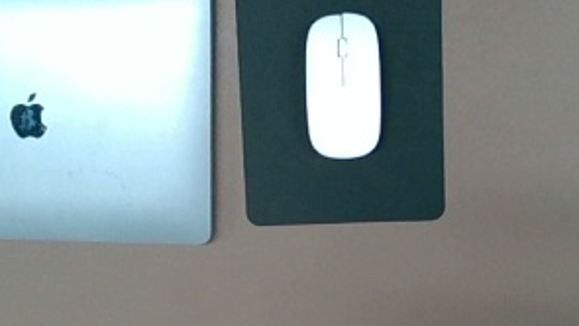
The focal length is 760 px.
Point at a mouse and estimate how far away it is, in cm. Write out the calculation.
Pixel: (344, 55)
Edges: (344, 12), (344, 158)
Size in pixels = 158 − 12 = 146 px
Actual size ≈ 11.5 cm
Distance = focal length × actual size / size in pixels = 760 × 11.5 / 146 = 59.9 cm
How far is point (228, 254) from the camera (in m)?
0.643
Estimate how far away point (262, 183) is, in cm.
63.2
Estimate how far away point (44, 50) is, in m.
0.612
